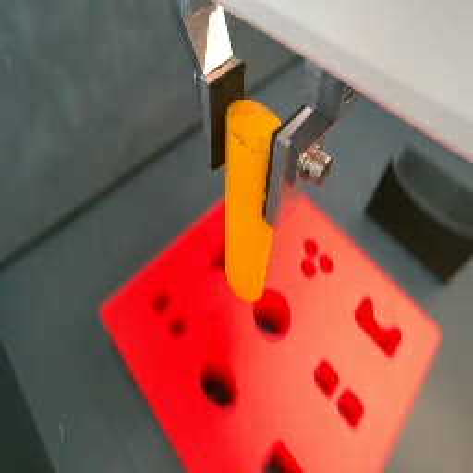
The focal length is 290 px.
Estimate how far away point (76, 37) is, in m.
0.345
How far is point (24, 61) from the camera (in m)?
0.319
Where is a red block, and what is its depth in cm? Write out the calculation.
Location: (322, 374)
Opposite edges: (177, 452), (368, 261)
Size in the image = √((368 − 177)² + (452 − 261)²) = 270 px
Real size ≈ 22.5 cm
Depth = focal length × real size ÷ size in the image = 290 × 22.5 ÷ 270 = 24.2 cm
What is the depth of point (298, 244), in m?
0.304
